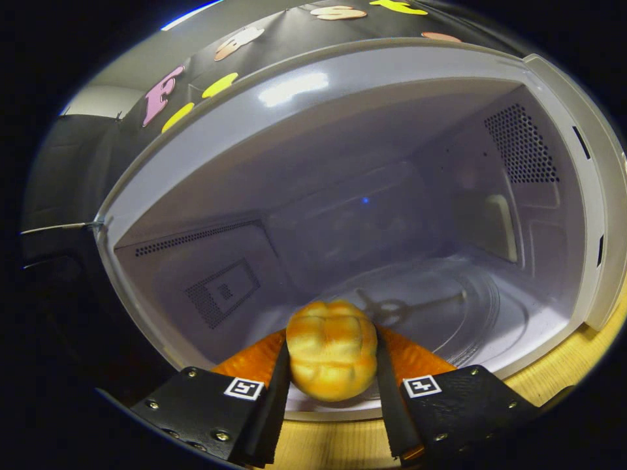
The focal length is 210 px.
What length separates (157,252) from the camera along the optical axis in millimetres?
133

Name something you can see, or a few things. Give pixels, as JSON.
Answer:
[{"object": "glass turntable", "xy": [485, 307]}, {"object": "wooden worktop", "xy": [570, 365]}, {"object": "door", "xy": [610, 200]}, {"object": "open microwave", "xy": [275, 92]}]

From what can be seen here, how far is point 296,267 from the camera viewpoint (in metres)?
0.339

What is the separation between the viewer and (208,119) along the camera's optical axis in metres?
0.067

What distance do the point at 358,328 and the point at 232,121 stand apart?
0.418 feet

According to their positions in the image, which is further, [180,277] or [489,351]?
[180,277]

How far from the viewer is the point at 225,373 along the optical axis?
71 millimetres

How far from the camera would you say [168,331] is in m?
0.109

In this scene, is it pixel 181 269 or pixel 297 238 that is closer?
pixel 181 269

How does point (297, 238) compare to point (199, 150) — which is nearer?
point (199, 150)

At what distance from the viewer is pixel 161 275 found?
0.131 meters

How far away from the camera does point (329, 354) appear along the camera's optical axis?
0.093 m

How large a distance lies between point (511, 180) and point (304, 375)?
19.6 centimetres

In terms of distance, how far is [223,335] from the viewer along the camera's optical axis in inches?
6.44

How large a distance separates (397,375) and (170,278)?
170 millimetres

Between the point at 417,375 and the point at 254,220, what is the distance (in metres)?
0.295

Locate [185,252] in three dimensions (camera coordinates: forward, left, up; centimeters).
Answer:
(16.9, 11.7, -1.6)

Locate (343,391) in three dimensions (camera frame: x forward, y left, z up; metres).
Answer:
(0.080, -0.013, -0.092)
